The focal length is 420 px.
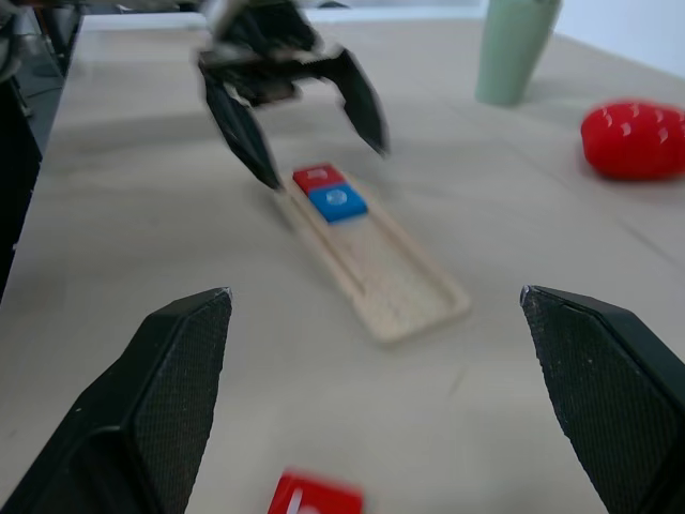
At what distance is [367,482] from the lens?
0.155 m

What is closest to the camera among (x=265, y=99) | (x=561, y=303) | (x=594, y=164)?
(x=561, y=303)

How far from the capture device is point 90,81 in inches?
18.52

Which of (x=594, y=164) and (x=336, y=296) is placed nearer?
(x=336, y=296)

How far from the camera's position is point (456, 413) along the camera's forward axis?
0.563 feet

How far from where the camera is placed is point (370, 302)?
0.223 m

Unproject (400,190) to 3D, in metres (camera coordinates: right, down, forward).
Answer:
(0.047, -0.049, 0.316)

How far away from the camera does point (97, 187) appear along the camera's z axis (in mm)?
301

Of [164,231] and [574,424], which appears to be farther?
[164,231]

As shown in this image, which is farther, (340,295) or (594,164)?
(594,164)

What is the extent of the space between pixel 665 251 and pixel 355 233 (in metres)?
0.199

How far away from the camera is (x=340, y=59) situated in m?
0.268

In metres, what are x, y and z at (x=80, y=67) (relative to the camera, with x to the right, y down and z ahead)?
(-0.310, -0.226, 0.505)

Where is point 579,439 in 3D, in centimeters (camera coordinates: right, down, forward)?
(4.5, 3.5, 7.9)

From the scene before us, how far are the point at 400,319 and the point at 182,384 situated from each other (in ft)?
0.513

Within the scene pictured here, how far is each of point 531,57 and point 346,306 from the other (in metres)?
0.382

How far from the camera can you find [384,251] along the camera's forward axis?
0.255 meters

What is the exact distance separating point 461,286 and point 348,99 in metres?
0.137

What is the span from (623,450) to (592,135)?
361 mm

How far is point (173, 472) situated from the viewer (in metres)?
0.067

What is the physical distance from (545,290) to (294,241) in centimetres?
18.3

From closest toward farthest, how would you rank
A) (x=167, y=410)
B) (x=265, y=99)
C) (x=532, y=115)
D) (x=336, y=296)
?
(x=167, y=410) < (x=336, y=296) < (x=265, y=99) < (x=532, y=115)

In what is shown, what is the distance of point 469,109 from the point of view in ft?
1.477
